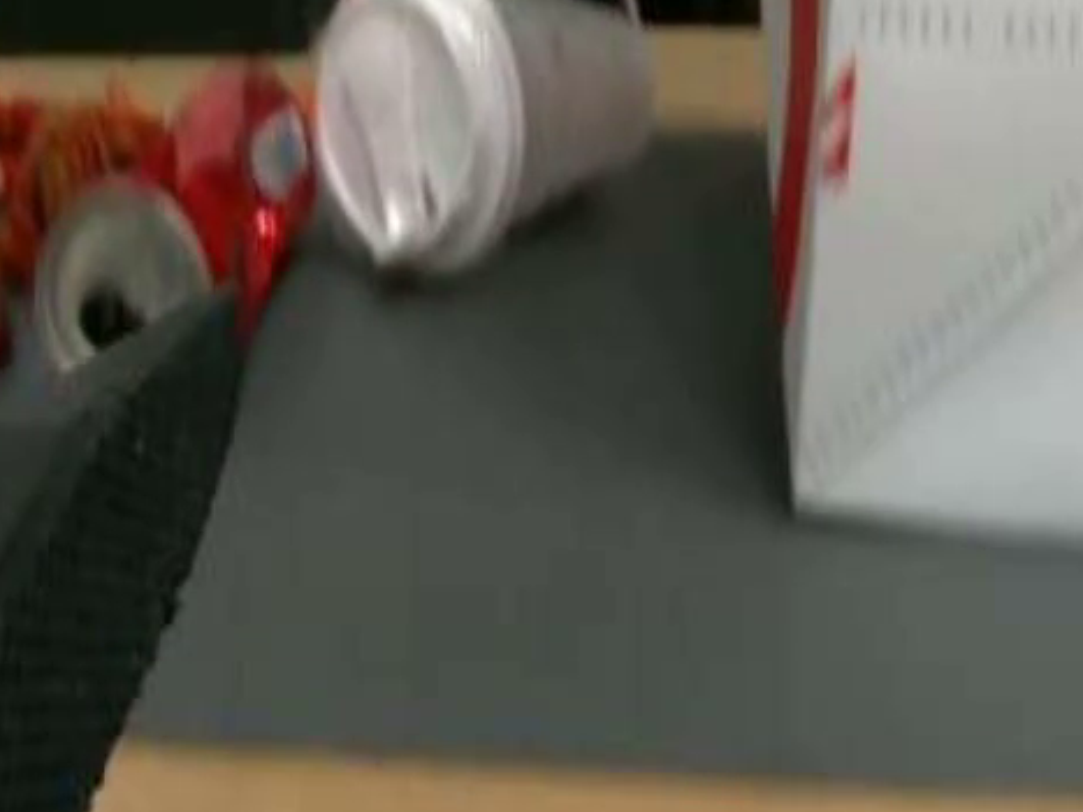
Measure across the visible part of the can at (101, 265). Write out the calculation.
Actual span ≈ 5.1 cm
Opposite edges: (36, 304), (184, 218)
Apparent span = √((184 - 36)² + (304 - 218)²) = 171 px
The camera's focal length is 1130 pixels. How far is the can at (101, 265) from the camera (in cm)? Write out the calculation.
Depth = focal length · actual span / apparent span = 1130 · 5.1 / 171 = 33.7 cm
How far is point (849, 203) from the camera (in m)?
0.262
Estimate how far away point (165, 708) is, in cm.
23.7
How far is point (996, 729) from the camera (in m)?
0.223
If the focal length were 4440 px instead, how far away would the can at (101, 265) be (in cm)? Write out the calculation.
Depth = focal length · actual span / apparent span = 4440 · 5.1 / 171 = 132.4 cm
